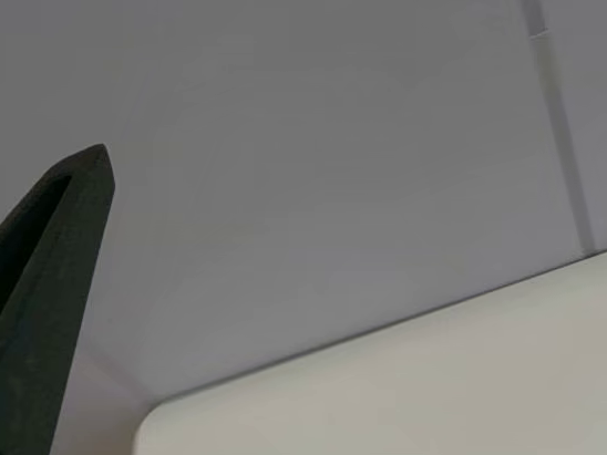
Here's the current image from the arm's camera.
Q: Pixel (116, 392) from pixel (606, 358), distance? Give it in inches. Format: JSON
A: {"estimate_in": 16.2}
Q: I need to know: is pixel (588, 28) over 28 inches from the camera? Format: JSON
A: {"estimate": false}
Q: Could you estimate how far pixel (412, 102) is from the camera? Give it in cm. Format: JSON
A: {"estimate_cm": 45.5}
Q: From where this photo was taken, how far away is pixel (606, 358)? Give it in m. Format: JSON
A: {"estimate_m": 0.520}
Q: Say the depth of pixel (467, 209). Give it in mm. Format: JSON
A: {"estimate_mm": 532}
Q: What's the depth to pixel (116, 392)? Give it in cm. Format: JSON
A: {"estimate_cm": 64.9}
